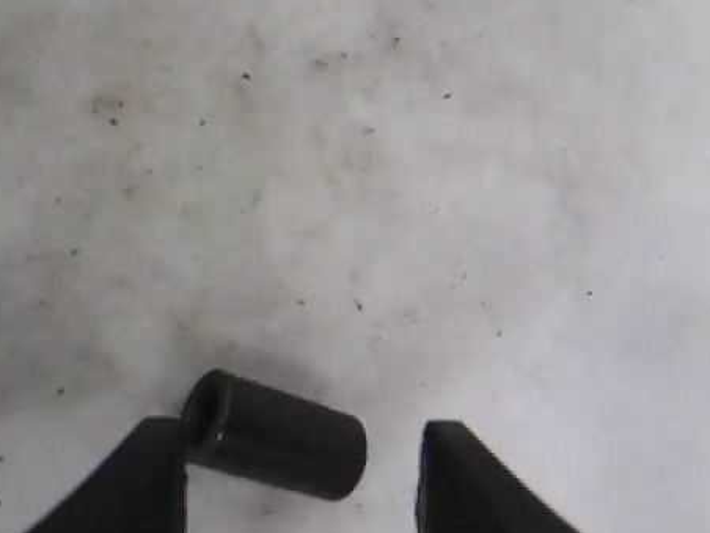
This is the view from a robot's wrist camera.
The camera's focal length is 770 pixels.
[request] How wide do my fingers need to spread to hold the sleeve?
[reply] 17 mm.
